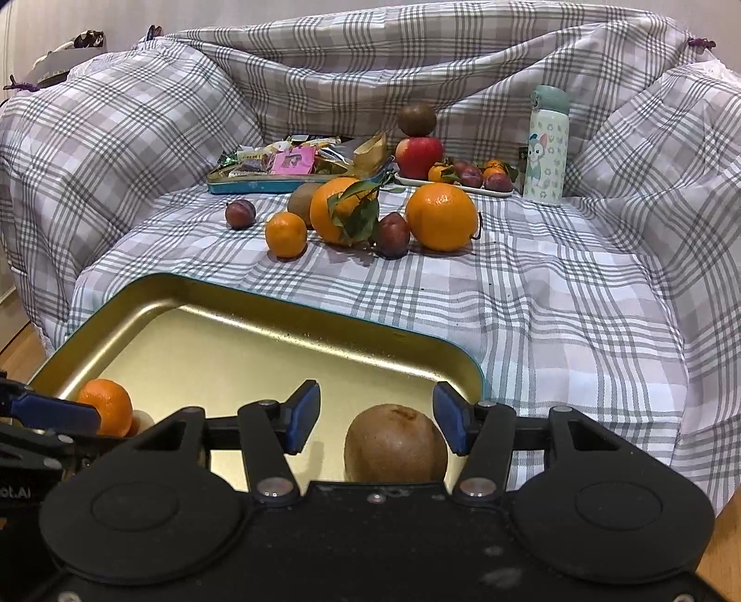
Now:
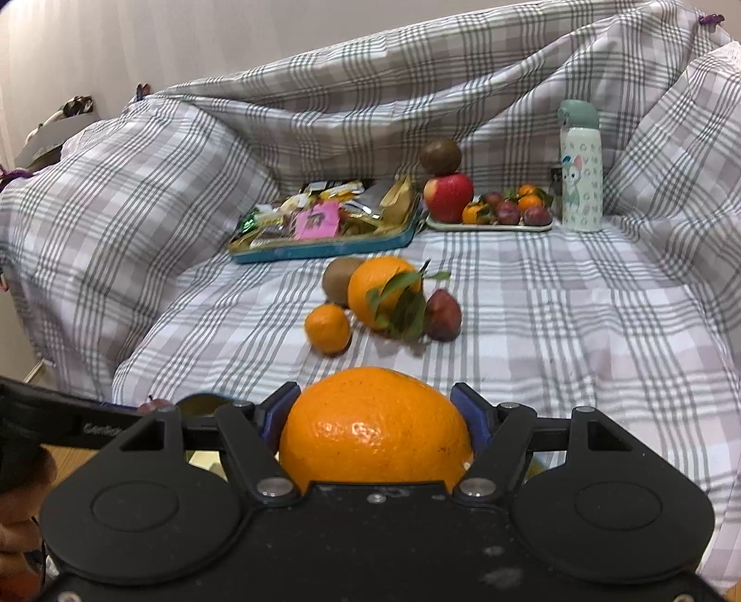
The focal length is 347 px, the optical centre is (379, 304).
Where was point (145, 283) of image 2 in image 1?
[124, 198]
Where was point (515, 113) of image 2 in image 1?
[492, 93]
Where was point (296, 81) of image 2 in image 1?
[298, 39]
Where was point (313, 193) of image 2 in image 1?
[294, 142]
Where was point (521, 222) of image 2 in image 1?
[483, 186]
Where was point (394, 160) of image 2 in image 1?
[375, 123]
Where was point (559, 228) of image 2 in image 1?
[518, 198]
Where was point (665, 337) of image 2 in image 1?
[607, 288]
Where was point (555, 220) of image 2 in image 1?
[515, 192]
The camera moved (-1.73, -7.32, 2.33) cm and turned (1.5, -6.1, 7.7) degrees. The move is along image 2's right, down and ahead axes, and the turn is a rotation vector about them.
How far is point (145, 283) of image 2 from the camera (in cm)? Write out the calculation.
Match in image 1: (124, 198)
Lens distortion: too large to triangulate
Depth by eye ≈ 44.0 cm
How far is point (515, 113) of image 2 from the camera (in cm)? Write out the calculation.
Match in image 1: (492, 93)
Lens distortion: too large to triangulate
Depth by eye ≈ 44.2 cm
